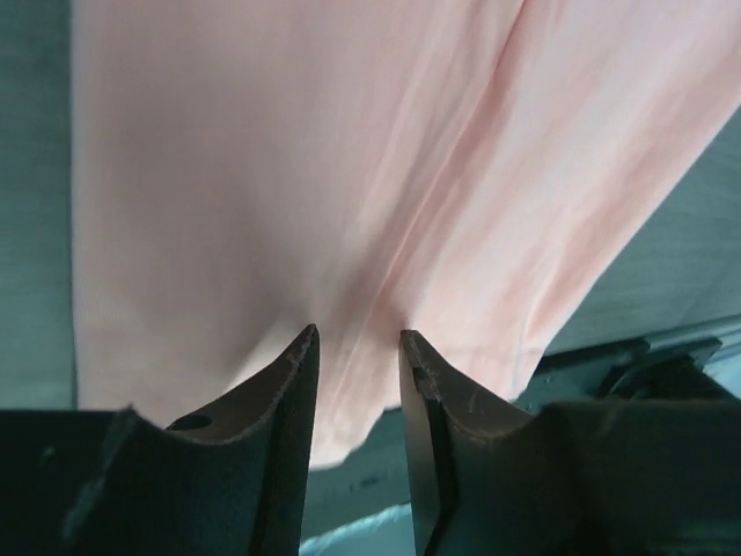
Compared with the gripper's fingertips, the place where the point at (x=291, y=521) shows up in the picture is lower.
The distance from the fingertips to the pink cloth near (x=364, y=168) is 0.054m.
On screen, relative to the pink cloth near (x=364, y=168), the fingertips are lower.
